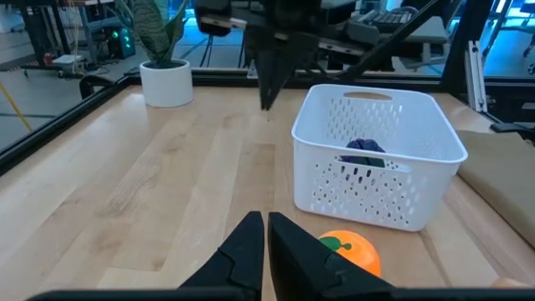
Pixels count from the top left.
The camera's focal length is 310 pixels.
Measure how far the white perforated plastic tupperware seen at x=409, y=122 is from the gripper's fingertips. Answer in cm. The separation between the fingertips and the white perforated plastic tupperware seen at x=409, y=122 measures 39.6 cm.
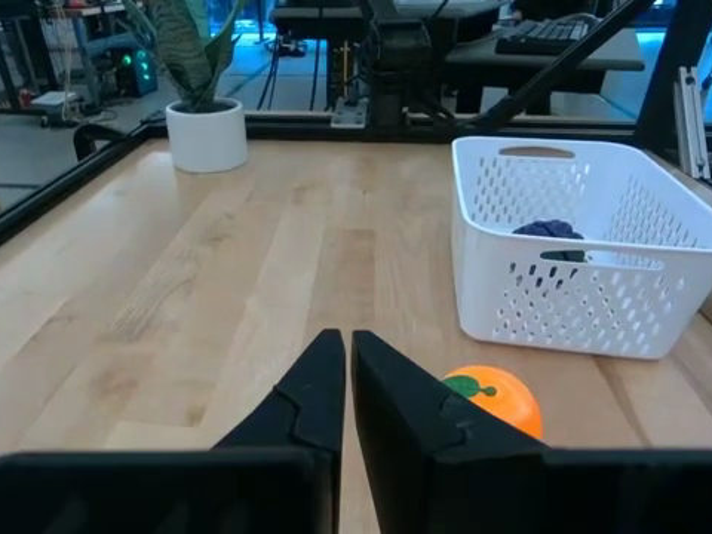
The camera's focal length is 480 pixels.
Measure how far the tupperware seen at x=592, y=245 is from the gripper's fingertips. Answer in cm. The separation between the fingertips and the tupperware seen at x=592, y=245 measures 21.1 cm.
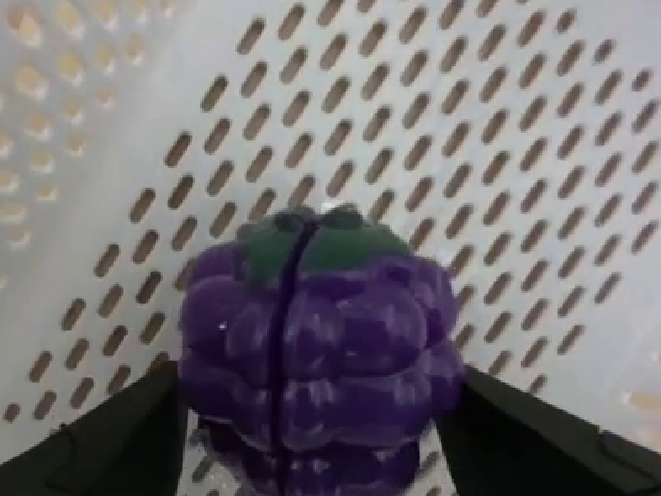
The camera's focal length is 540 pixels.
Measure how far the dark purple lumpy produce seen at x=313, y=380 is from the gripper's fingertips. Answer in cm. The separation between the fingertips and the dark purple lumpy produce seen at x=313, y=380 measures 3.1 cm.
